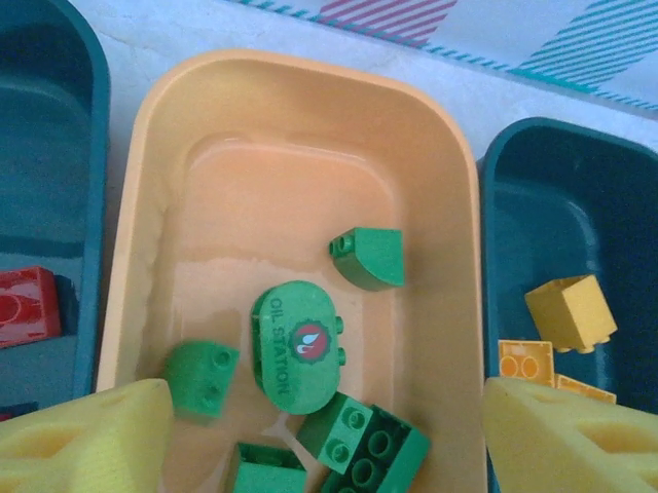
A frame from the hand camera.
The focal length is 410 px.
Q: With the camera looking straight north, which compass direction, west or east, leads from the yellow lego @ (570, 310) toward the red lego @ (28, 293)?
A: west
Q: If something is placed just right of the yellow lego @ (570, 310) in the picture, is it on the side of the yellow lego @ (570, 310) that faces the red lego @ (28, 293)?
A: no
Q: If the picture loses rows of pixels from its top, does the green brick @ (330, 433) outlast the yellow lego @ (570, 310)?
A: yes
